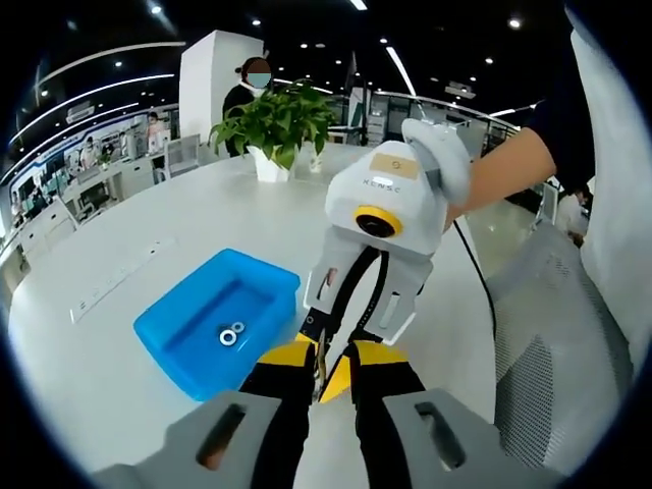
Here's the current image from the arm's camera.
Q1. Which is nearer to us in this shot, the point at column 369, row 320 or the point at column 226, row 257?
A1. point at column 369, row 320

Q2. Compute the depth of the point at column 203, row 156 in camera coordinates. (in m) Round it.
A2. 2.33

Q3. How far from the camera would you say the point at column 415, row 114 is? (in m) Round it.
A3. 4.87

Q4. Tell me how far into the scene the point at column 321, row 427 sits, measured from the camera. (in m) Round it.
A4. 0.14

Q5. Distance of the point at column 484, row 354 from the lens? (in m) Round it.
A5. 0.19

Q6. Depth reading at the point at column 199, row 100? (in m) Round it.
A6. 2.09

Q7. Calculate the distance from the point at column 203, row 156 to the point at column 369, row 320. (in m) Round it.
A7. 3.05

